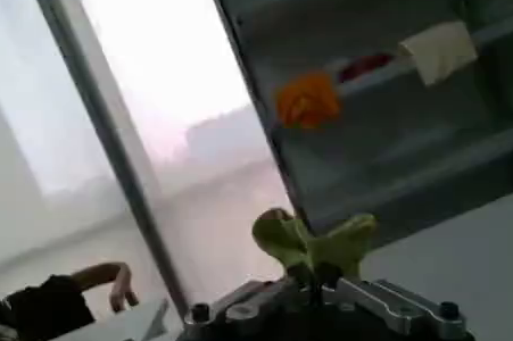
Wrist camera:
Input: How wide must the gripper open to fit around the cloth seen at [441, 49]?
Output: approximately 19.9 cm
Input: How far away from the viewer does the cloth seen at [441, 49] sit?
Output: approximately 117.4 cm
